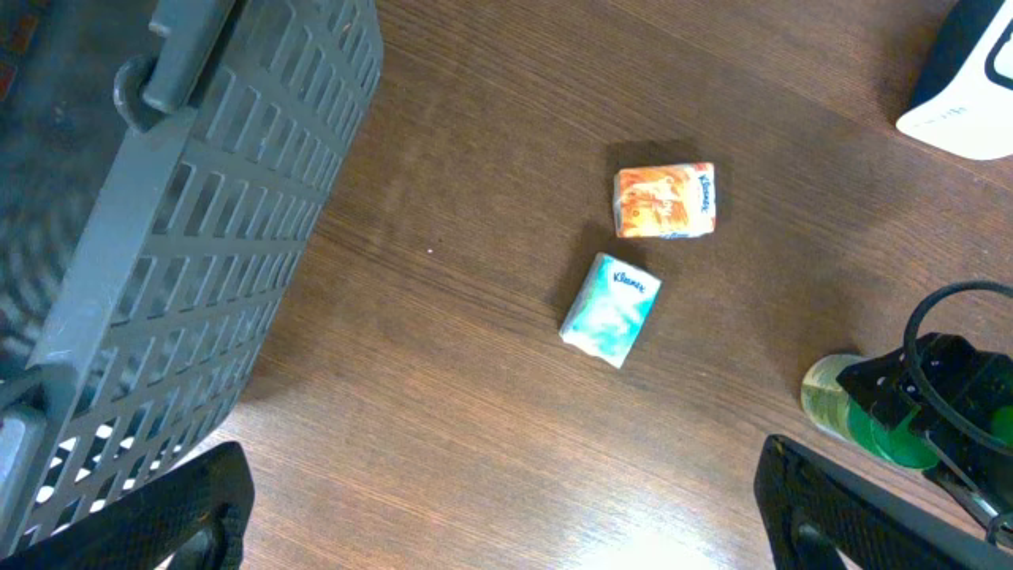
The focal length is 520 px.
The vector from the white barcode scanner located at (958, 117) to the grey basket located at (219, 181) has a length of 0.50m.
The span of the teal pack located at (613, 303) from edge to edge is 0.05m.
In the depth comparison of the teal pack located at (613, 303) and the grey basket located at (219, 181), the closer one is the grey basket.
